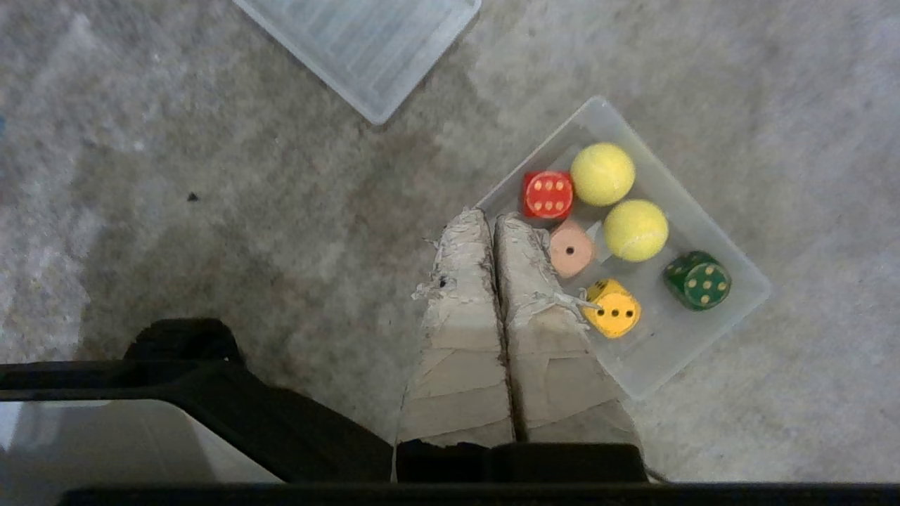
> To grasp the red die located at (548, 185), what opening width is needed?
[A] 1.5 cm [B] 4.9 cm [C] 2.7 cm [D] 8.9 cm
B
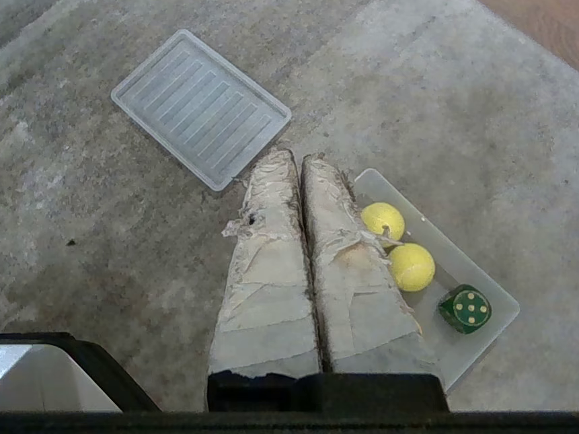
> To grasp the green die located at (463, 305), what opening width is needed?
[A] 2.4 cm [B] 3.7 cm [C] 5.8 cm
C
